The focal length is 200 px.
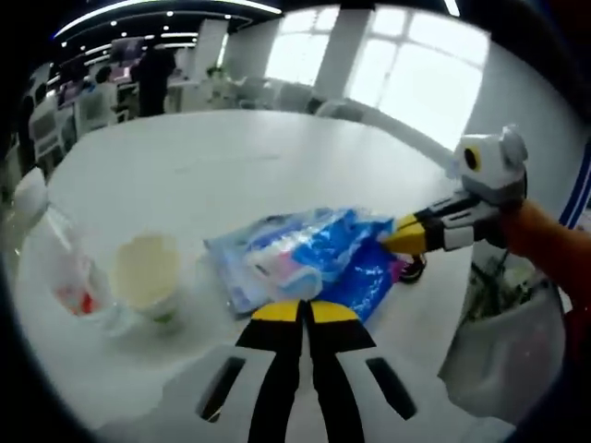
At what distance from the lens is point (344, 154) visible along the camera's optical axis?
689 millimetres

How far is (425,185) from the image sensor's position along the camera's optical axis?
72.6 cm

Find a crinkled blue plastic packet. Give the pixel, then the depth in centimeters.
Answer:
[309,254], 14.8 centimeters

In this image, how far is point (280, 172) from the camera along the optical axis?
447 mm

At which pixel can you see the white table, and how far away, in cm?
[212, 166], 39.4 cm

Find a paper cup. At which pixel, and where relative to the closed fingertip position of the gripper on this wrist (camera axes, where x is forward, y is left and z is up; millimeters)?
[146, 275], offset (-16, 117, 6)

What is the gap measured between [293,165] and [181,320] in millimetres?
426

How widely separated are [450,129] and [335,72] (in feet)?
6.189

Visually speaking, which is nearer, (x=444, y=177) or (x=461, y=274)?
(x=461, y=274)

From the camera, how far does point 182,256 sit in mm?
215

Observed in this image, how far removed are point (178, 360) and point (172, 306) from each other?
68 mm

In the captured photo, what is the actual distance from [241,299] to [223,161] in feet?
1.115

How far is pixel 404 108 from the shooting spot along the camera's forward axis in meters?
1.921

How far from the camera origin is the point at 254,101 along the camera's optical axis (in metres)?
2.372

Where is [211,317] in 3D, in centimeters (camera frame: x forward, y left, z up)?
(17.1, 9.6, -10.7)

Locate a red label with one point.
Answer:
(88,302)

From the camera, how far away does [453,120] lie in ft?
4.928

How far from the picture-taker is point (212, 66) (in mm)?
2300

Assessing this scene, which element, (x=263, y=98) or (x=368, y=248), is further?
(x=263, y=98)

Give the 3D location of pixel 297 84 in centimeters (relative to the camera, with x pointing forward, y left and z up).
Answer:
(304.0, 10.6, 245.5)

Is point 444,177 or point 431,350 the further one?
point 444,177
